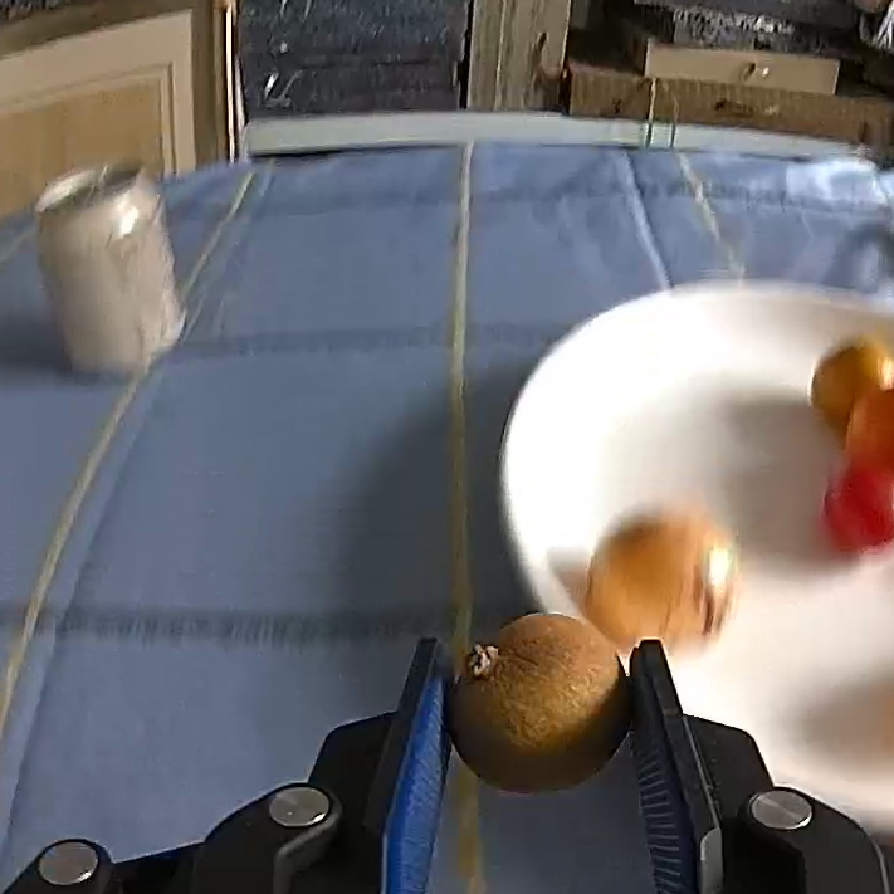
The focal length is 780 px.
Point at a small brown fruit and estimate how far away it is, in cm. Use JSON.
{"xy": [541, 697], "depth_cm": 10.7}
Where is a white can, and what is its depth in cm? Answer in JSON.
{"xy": [101, 225], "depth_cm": 29.0}
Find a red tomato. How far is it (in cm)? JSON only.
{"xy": [863, 503], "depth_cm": 25.0}
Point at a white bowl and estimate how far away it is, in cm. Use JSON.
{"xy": [680, 396], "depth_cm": 31.8}
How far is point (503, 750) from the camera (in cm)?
10.6
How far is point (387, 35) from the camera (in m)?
1.11
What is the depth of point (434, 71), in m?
1.17
